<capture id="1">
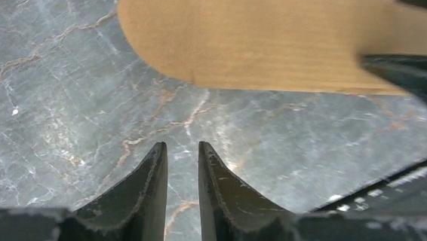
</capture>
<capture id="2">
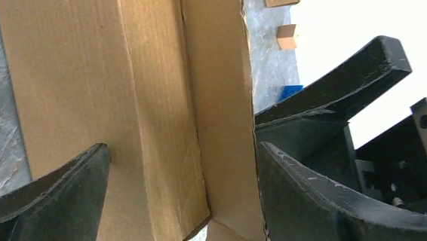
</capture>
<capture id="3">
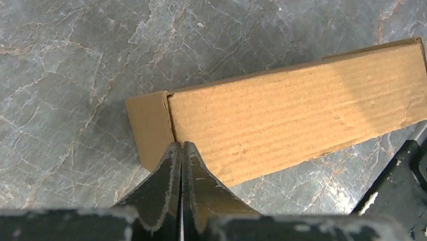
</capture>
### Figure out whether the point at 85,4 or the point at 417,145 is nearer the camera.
The point at 85,4 is nearer.

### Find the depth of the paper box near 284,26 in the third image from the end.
Roughly 16.4 cm from the viewpoint.

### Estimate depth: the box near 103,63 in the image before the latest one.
The camera is 13.6 cm from the box near 103,63 in the image before the latest one.

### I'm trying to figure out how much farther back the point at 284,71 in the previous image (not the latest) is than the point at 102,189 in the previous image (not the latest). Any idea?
Roughly 45.4 cm farther from the camera.

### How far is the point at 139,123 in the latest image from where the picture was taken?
Roughly 20.5 cm.

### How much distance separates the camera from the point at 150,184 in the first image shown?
It's about 9.4 cm away.

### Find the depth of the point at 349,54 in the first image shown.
It's 17.3 cm away.

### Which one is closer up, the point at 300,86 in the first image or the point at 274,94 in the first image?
Closer: the point at 300,86 in the first image

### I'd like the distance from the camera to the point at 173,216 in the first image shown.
Around 25.5 cm.

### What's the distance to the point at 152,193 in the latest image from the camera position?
It's about 8.8 cm away.

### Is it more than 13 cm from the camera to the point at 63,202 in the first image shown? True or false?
True

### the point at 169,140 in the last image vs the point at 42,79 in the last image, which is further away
The more distant is the point at 42,79 in the last image.

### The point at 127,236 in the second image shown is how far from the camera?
The point at 127,236 in the second image shown sits about 15.7 cm away.

